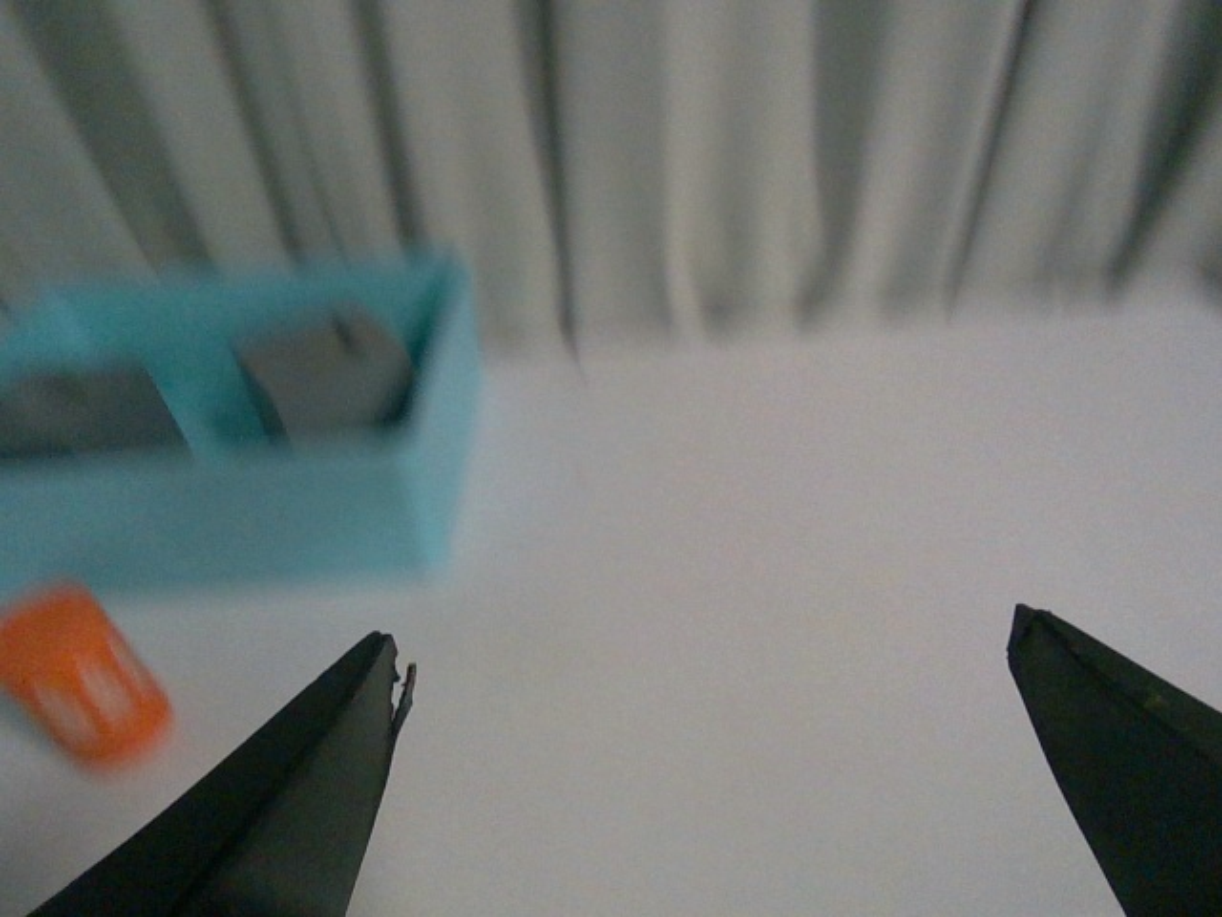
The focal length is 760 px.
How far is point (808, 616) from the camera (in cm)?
40.7
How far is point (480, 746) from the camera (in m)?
0.359
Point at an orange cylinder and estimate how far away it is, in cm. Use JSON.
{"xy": [69, 667], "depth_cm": 31.9}
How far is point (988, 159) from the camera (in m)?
0.565
